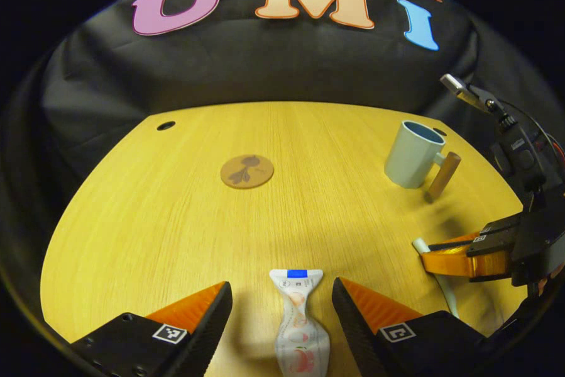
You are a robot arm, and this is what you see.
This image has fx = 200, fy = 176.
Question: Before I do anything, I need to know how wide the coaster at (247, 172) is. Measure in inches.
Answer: Just about 3.0 in.

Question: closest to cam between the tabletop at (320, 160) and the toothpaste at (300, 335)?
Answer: Looks like the toothpaste.

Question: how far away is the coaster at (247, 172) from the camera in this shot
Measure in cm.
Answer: 28.0 cm.

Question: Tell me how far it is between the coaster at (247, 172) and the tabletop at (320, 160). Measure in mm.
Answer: Approximately 117 mm.

